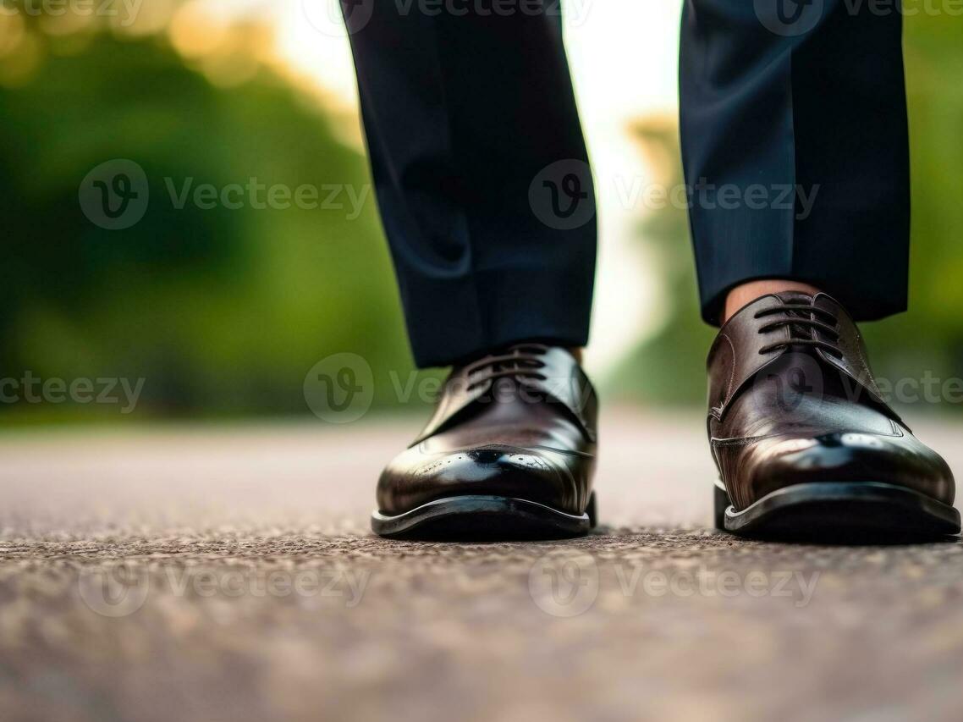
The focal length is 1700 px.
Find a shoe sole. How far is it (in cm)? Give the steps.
Pixel: (841, 515)
Opposite edges: (717, 513), (958, 515)
Size in the image = sqrt((958 - 717)**2 + (515 - 513)**2) = 241 px
True size ~ 10.8 cm
Depth = focal length * true size / size in the image = 1700 * 10.8 / 241 = 76.2 cm
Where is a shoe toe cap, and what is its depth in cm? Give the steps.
Pixel: (851, 464)
Opposite edges: (751, 464), (948, 466)
Size in the image = sqrt((948 - 751)**2 + (466 - 464)**2) = 197 px
True size ~ 8.9 cm
Depth = focal length * true size / size in the image = 1700 * 8.9 / 197 = 76.8 cm
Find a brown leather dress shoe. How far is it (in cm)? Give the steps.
Pixel: (815, 433)
Opposite edges: (728, 321), (897, 537)
Size in the image = sqrt((897 - 728)**2 + (537 - 321)**2) = 274 px
True size ~ 12.9 cm
Depth = focal length * true size / size in the image = 1700 * 12.9 / 274 = 80.0 cm
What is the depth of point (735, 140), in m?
0.88
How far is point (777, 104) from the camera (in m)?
0.87
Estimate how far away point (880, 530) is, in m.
0.77
